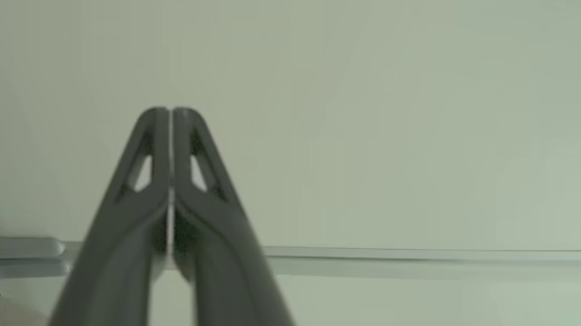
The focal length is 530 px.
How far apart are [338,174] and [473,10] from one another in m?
0.296

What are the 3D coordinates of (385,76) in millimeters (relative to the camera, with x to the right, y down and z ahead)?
(118, -111, 701)

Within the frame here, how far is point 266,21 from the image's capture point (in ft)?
2.046

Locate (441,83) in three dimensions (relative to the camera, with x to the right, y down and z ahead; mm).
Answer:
(186, -102, 716)

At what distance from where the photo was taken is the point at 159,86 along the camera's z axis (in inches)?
26.48

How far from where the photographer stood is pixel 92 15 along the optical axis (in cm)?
58.5

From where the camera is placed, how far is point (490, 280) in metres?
1.022

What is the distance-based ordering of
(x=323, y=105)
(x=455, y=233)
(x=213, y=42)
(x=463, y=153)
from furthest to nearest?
1. (x=455, y=233)
2. (x=463, y=153)
3. (x=323, y=105)
4. (x=213, y=42)

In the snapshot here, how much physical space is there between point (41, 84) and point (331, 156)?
0.423 meters

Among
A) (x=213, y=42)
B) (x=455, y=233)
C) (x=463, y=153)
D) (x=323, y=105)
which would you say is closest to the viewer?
(x=213, y=42)

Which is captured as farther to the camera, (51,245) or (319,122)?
(51,245)

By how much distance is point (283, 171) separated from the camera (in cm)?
81.0

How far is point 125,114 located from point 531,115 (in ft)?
1.752

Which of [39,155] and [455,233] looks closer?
[39,155]

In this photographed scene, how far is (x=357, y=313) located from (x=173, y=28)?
27.34 inches

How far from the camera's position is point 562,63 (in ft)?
2.326

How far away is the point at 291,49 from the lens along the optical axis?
2.155 feet

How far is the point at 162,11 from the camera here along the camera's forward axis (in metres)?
0.596

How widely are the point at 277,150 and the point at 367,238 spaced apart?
0.255 metres

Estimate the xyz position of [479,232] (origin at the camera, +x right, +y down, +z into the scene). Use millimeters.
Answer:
(291, 105, 942)

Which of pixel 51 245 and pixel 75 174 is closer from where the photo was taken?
pixel 75 174

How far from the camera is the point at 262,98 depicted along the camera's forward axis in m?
0.707

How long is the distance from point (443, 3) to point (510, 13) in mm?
78
